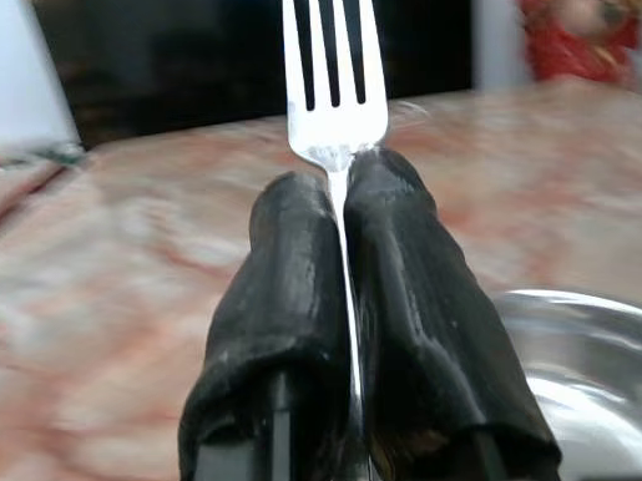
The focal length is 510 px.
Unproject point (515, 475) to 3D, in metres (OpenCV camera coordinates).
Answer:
(0.026, 0.032, 0.068)

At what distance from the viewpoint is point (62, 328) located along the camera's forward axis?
0.372m

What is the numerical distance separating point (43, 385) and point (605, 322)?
319mm

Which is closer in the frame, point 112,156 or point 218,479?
point 218,479

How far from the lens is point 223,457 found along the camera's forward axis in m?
0.072

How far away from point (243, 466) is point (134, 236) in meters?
0.474

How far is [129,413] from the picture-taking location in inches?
11.27

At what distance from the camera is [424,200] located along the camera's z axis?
83mm

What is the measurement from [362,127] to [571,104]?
2.856 feet

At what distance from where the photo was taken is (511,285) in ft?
1.166

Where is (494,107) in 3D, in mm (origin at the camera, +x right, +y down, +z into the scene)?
(296, -227, 860)

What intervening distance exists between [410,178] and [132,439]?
0.243 metres

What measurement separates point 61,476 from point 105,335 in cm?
12.0

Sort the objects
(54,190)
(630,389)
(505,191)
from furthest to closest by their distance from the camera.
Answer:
(54,190) > (505,191) > (630,389)

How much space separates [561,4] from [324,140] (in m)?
1.114

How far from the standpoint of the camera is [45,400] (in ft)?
0.997

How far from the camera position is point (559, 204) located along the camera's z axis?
1.486 feet

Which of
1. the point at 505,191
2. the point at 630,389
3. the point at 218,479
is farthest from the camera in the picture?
the point at 505,191

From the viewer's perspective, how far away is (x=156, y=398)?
296 millimetres

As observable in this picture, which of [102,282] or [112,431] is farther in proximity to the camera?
[102,282]

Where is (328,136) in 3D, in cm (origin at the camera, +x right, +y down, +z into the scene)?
(0.2, -2.4, 11.5)

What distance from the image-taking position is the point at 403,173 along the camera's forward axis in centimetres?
9.1
